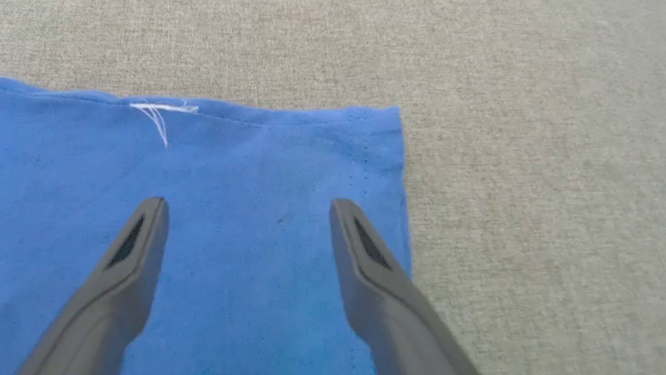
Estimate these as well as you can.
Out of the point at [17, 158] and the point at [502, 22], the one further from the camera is the point at [502, 22].
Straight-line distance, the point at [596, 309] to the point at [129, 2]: 8.8 inches.
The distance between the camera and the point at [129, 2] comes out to 7.0 inches.
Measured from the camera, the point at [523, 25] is 9.0 inches away.
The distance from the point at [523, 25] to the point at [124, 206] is 8.3 inches.
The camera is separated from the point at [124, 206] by 5.3 inches.
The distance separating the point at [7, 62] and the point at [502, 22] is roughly 9.2 inches.
